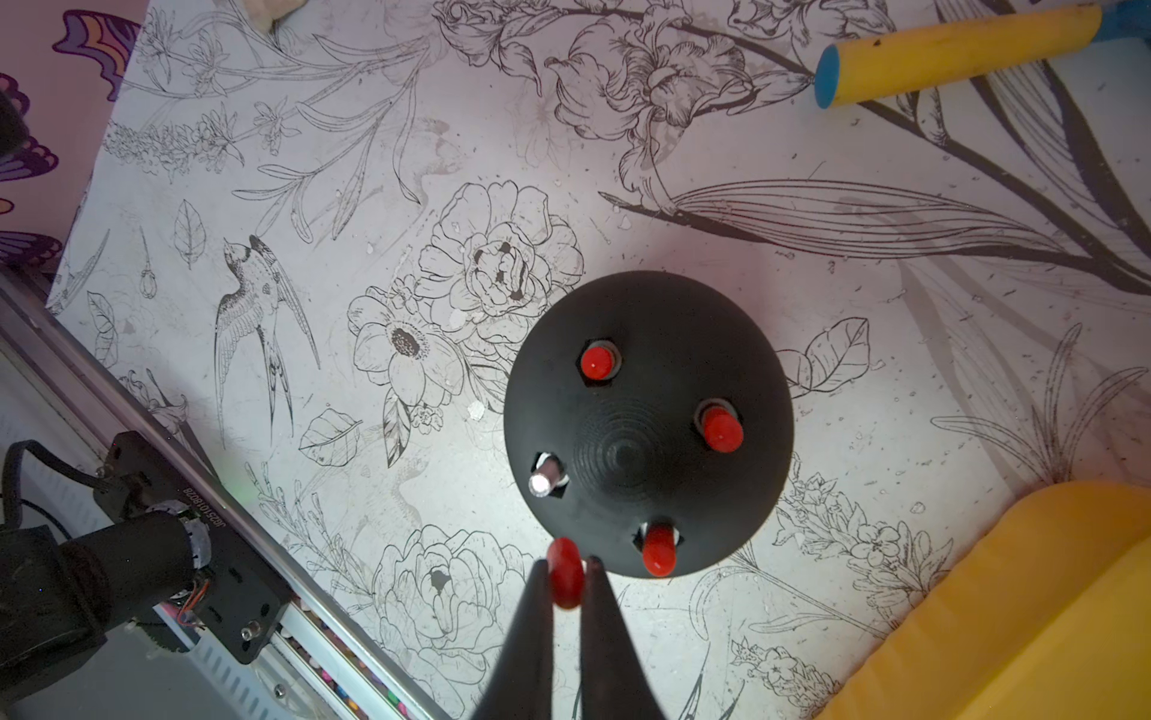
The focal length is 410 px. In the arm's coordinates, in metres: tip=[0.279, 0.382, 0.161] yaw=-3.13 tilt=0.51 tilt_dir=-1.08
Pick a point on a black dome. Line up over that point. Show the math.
Black dome: pixel (648, 424)
Spot straight below the gripper: (594, 522)
Error right in the image ~ 0.017 m
Error up in the image ~ 0.031 m
Image right, in the arm's axes = (cos(yaw), sin(yaw)) = (cos(-3.13), sin(-3.13)) = (-1.000, -0.012)
Image up, in the arm's axes = (-sin(yaw), cos(yaw)) = (0.012, -1.000)
Move = error right * image right + error up * image up = 0.017 * (-1.000, -0.012) + 0.031 * (0.012, -1.000) = (-0.017, -0.031) m
New position = tip + move = (0.279, 0.382) + (-0.017, -0.031) = (0.262, 0.351) m
Length of the move = sqrt((-0.017)**2 + (-0.031)**2) = 0.035 m
Lined up to begin with (within 0.02 m)? 0.035 >= 0.02, so no
